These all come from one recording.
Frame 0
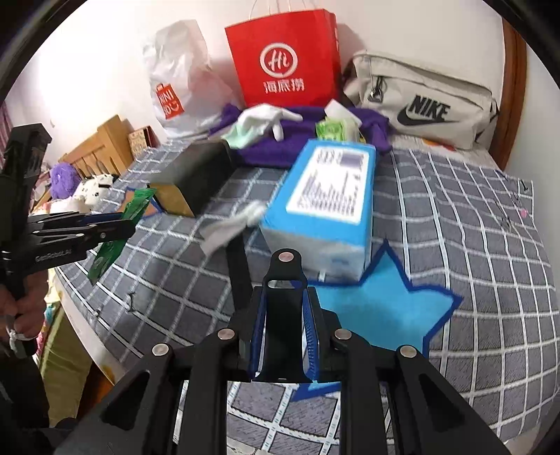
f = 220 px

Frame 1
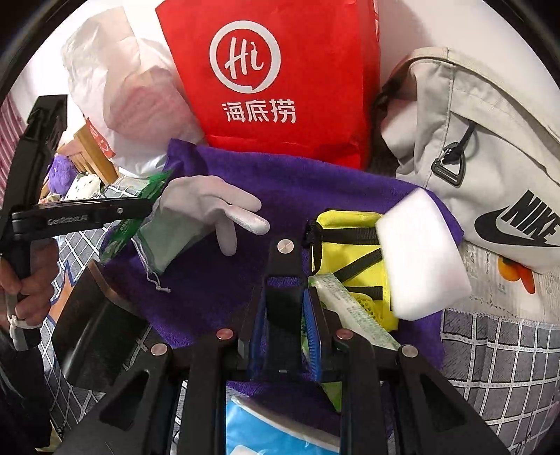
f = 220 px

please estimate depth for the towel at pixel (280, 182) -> 0.244 m.
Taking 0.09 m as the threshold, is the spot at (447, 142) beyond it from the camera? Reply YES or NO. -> YES.
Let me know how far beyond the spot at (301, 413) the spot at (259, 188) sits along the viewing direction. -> 0.158 m.
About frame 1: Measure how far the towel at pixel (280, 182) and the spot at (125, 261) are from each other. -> 0.214 m.
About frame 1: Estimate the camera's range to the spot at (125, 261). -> 0.210 m.
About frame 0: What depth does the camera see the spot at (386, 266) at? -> 0.194 m.
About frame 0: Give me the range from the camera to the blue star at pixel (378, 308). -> 0.167 m.
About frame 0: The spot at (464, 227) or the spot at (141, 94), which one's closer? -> The spot at (464, 227).
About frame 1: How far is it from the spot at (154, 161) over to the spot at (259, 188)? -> 0.188 m.
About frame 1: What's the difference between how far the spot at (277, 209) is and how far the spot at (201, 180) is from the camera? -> 0.053 m.
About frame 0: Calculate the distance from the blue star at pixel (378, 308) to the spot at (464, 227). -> 0.160 m.
